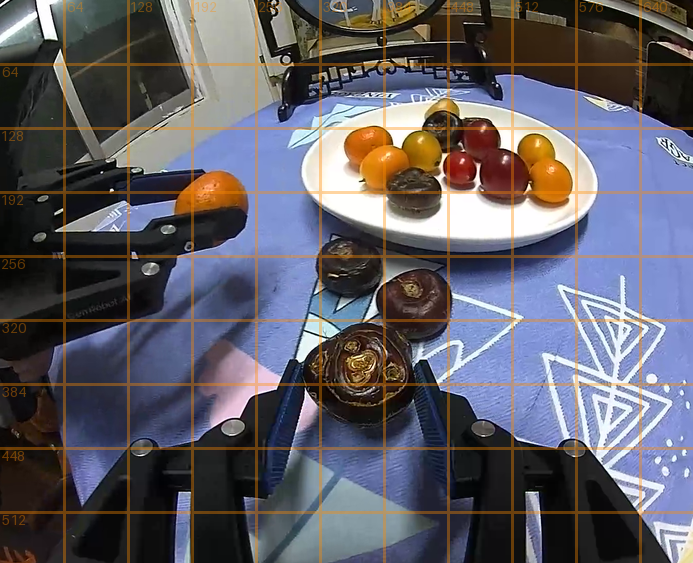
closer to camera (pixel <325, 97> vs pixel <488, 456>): pixel <488, 456>
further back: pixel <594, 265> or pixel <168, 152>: pixel <168, 152>
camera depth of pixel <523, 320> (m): 0.156
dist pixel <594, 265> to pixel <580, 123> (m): 0.313
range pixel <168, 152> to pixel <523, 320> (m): 1.425
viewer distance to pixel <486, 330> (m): 0.158
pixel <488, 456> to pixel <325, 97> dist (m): 0.611
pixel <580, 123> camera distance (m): 0.319
